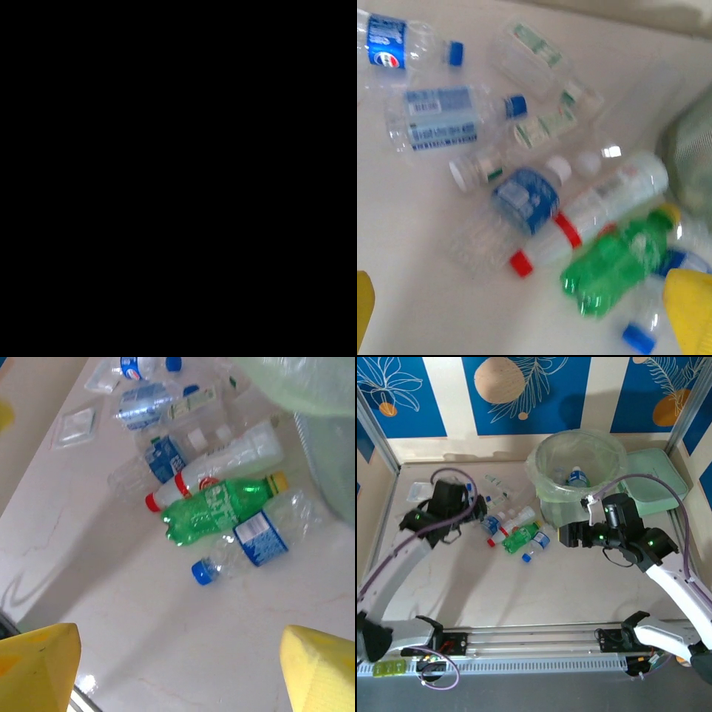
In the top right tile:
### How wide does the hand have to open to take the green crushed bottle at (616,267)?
5.6 centimeters.

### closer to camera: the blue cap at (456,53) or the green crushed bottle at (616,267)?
The green crushed bottle.

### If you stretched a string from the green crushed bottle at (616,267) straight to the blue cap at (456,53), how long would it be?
31.9 centimeters.

